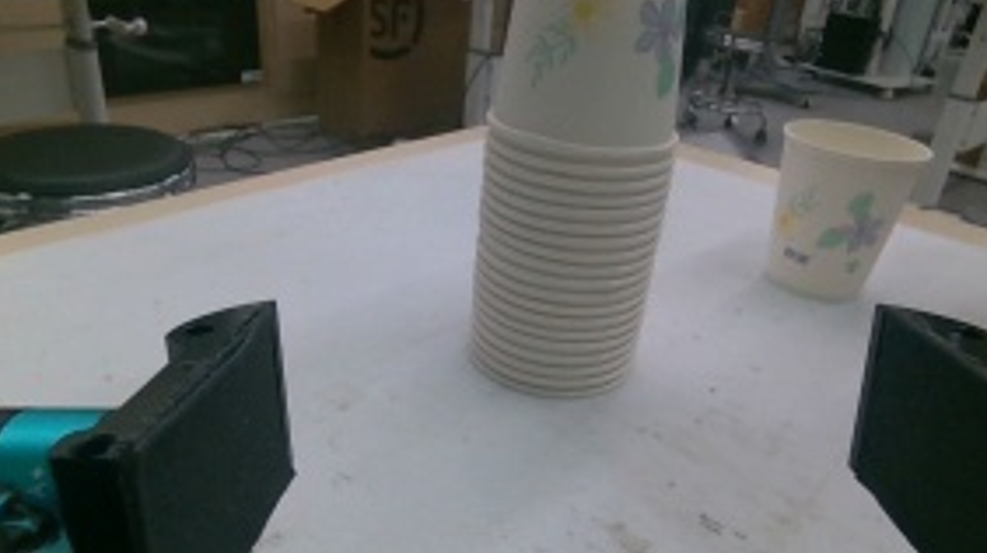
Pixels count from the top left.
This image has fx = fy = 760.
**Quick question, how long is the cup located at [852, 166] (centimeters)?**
The estimate for the length of the cup located at [852, 166] is 9.8 cm.

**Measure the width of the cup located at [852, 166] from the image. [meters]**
The real-world width of the cup located at [852, 166] is close to 0.057 m.

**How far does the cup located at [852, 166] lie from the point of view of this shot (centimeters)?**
The depth of the cup located at [852, 166] is 36.5 cm.

